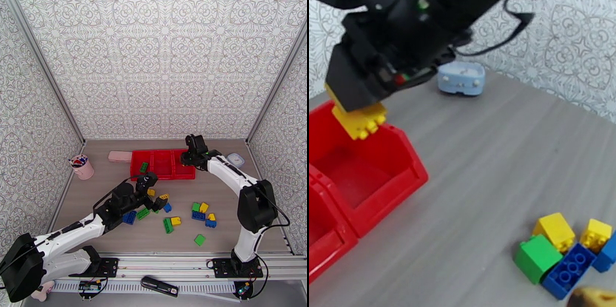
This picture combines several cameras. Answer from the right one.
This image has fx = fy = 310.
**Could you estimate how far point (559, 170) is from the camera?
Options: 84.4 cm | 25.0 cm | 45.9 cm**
45.9 cm

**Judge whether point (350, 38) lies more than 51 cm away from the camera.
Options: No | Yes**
No

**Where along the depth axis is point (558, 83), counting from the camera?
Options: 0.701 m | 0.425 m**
0.701 m

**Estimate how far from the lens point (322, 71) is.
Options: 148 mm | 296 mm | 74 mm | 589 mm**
589 mm

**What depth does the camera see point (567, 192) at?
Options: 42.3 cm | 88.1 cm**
42.3 cm

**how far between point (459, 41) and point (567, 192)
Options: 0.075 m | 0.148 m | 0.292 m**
0.292 m

